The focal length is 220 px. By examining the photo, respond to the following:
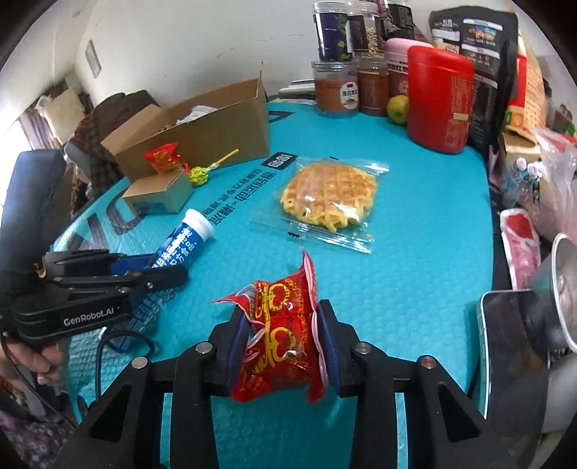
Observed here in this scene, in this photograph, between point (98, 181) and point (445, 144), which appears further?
point (98, 181)

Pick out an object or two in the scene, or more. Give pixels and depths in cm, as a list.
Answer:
- crumpled red snack packet (281,336): 10.6 cm
- teal mat (415,271): 14.3 cm

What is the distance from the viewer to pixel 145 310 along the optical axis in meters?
0.14

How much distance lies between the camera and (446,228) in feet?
0.52

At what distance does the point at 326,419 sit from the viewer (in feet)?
0.32

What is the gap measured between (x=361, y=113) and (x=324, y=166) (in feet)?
0.84

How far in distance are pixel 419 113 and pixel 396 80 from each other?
12.4 centimetres

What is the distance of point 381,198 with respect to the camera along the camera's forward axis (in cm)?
19.7

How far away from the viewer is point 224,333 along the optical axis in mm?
86

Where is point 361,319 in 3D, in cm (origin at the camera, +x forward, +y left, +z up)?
(13.2, -5.0, -4.8)

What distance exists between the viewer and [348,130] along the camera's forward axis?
305mm

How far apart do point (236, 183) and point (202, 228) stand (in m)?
0.10

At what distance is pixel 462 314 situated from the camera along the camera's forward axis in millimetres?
111

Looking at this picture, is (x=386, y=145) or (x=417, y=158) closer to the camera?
(x=417, y=158)

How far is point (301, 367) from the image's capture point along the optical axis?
10.0 cm

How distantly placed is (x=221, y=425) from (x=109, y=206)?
0.41 m

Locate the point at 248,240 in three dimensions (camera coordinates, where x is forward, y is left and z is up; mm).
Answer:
(195, 32, 5)
